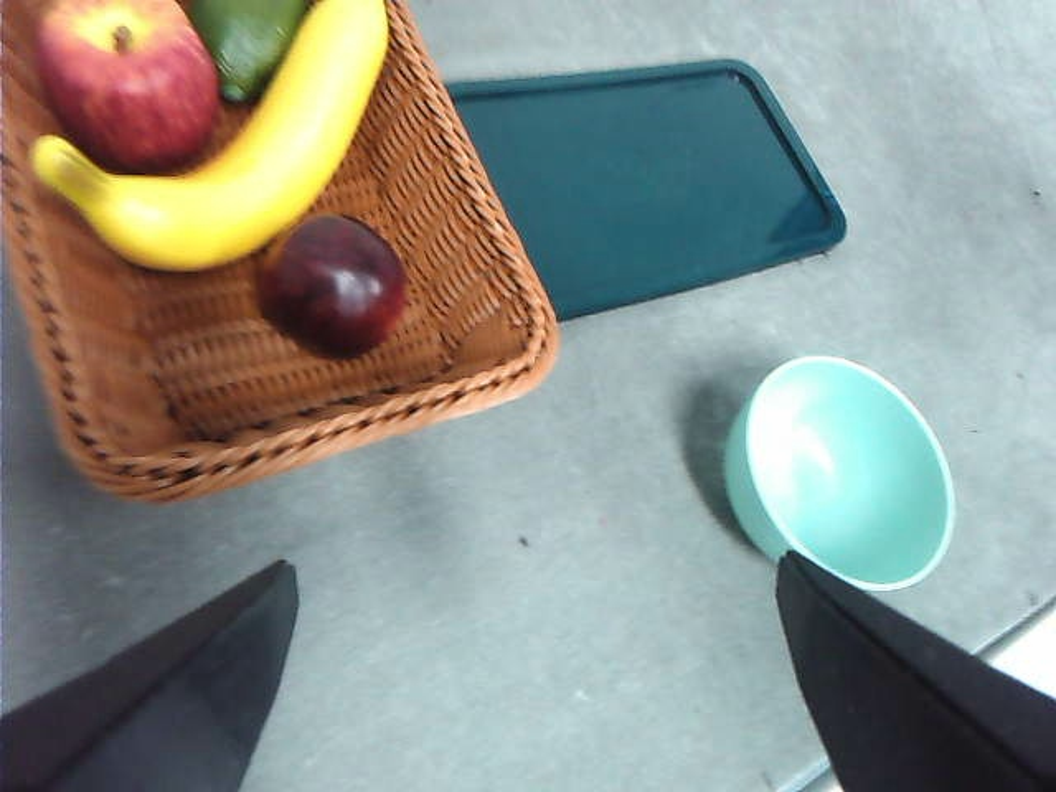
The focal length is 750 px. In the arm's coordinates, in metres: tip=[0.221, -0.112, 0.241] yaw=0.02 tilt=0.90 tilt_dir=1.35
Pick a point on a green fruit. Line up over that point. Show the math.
Green fruit: pixel (248, 33)
Where the gripper would land: (390, 720)
Gap right in the picture ~ -0.101 m
Gap up in the picture ~ 0.285 m
Picture right, in the arm's axes = (cos(yaw), sin(yaw)) = (cos(0.02), sin(0.02)) = (1.000, 0.020)
Picture up, in the arm's axes = (-sin(yaw), cos(yaw)) = (-0.020, 1.000)
Move = gap right * picture right + gap up * picture up = -0.101 * (1.000, 0.020) + 0.285 * (-0.020, 1.000) = (-0.107, 0.283) m
Target = tip + move = (0.221, -0.112) + (-0.107, 0.283) = (0.114, 0.171) m
Length of the move = sqrt((-0.107)**2 + 0.283**2) = 0.303 m
Lined up to begin with (within 0.02 m)? 0.303 >= 0.02, so no
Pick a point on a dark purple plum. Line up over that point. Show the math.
Dark purple plum: pixel (332, 287)
Where the gripper would land: (390, 720)
Gap right in the picture ~ -0.047 m
Gap up in the picture ~ 0.152 m
Picture right, in the arm's axes = (cos(yaw), sin(yaw)) = (cos(0.02), sin(0.02)) = (1.000, 0.020)
Picture up, in the arm's axes = (-sin(yaw), cos(yaw)) = (-0.020, 1.000)
Move = gap right * picture right + gap up * picture up = -0.047 * (1.000, 0.020) + 0.152 * (-0.020, 1.000) = (-0.050, 0.151) m
Target = tip + move = (0.221, -0.112) + (-0.050, 0.151) = (0.171, 0.039) m
Length of the move = sqrt((-0.050)**2 + 0.151**2) = 0.159 m
Lined up to begin with (within 0.02 m)? 0.159 >= 0.02, so no
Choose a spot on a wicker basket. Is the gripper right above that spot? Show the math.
Wicker basket: pixel (182, 400)
Where the gripper would land: (390, 720)
Gap right in the picture ~ -0.104 m
Gap up in the picture ~ 0.123 m
Picture right, in the arm's axes = (cos(yaw), sin(yaw)) = (cos(0.02), sin(0.02)) = (1.000, 0.020)
Picture up, in the arm's axes = (-sin(yaw), cos(yaw)) = (-0.020, 1.000)
Move = gap right * picture right + gap up * picture up = -0.104 * (1.000, 0.020) + 0.123 * (-0.020, 1.000) = (-0.106, 0.121) m
Target = tip + move = (0.221, -0.112) + (-0.106, 0.121) = (0.115, 0.009) m
Length of the move = sqrt((-0.106)**2 + 0.121**2) = 0.161 m
Lined up (within 0.02 m)? 0.161 >= 0.02, so no
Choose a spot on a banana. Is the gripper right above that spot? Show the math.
Banana: pixel (200, 218)
Where the gripper would land: (390, 720)
Gap right in the picture ~ -0.102 m
Gap up in the picture ~ 0.180 m
Picture right, in the arm's axes = (cos(yaw), sin(yaw)) = (cos(0.02), sin(0.02)) = (1.000, 0.020)
Picture up, in the arm's axes = (-sin(yaw), cos(yaw)) = (-0.020, 1.000)
Move = gap right * picture right + gap up * picture up = -0.102 * (1.000, 0.020) + 0.180 * (-0.020, 1.000) = (-0.106, 0.178) m
Target = tip + move = (0.221, -0.112) + (-0.106, 0.178) = (0.115, 0.066) m
Length of the move = sqrt((-0.106)**2 + 0.178**2) = 0.207 m
Lined up (within 0.02 m)? 0.207 >= 0.02, so no
